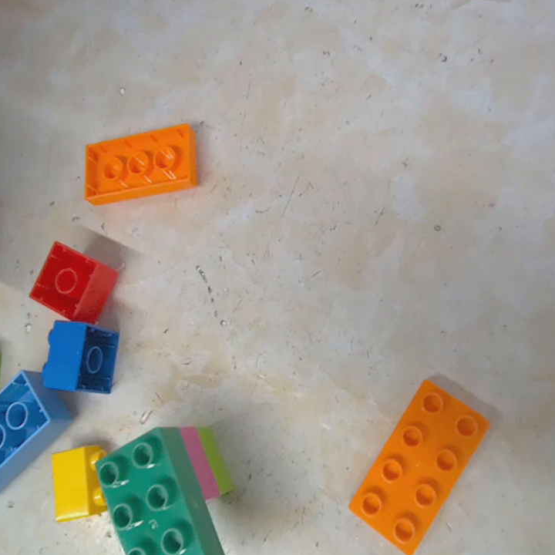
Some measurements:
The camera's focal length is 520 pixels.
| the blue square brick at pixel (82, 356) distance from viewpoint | 25.8cm |
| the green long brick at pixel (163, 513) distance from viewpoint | 19.9cm |
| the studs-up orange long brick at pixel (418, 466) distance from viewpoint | 22.0cm |
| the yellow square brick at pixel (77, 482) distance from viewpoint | 25.5cm |
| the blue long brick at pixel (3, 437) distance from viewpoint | 26.6cm |
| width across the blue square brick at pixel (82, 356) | 3.5cm |
